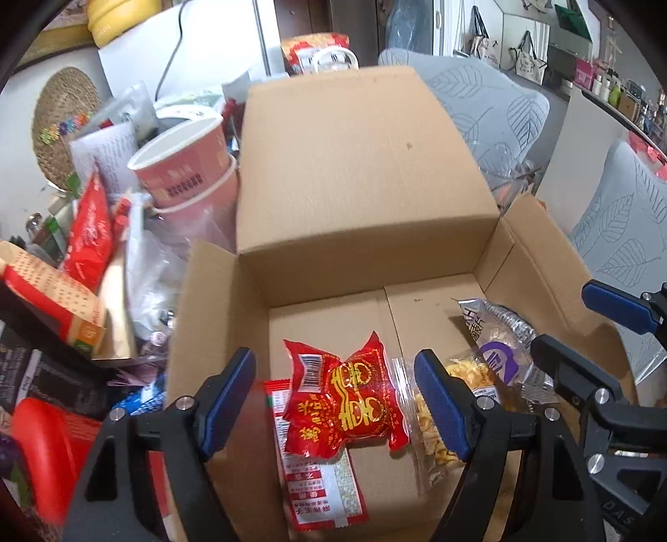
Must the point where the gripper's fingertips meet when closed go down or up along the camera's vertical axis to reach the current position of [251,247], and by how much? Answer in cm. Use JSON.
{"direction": "up", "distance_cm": 6.1}

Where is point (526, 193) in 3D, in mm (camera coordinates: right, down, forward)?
(162, -74, 159)

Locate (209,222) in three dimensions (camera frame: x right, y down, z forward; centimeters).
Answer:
(-9.0, -4.4, 17.0)

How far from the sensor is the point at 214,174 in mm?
170

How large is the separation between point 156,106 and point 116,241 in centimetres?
35.0

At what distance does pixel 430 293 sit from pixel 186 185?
0.241 metres

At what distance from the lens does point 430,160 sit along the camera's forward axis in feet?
0.669

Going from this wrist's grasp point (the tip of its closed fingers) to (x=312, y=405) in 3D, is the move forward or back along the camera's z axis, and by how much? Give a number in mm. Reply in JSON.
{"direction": "forward", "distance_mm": 36}

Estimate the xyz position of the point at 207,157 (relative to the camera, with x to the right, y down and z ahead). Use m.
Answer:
(-0.093, -0.093, 0.158)

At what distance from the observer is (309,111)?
0.748ft

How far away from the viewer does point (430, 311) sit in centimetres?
23.6

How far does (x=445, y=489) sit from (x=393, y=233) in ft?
0.715

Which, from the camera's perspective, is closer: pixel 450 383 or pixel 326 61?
pixel 450 383

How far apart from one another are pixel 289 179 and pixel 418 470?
0.864ft

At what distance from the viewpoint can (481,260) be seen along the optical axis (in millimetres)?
238

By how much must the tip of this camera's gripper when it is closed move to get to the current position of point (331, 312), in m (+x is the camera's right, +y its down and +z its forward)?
(0.000, -0.006, 0.115)

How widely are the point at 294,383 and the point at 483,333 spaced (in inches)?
6.06

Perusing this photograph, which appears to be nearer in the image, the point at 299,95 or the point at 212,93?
the point at 299,95

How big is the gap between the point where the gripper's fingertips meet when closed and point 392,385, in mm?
75

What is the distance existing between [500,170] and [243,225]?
41.0 centimetres

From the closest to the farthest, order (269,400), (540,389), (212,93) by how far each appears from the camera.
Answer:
(540,389)
(269,400)
(212,93)

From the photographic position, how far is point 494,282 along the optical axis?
221mm

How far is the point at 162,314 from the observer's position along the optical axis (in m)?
0.175

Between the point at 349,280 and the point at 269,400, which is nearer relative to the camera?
the point at 269,400

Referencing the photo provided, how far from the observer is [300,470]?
0.515 feet

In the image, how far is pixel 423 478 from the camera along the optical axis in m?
0.150

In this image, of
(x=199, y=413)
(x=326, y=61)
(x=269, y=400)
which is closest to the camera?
(x=199, y=413)
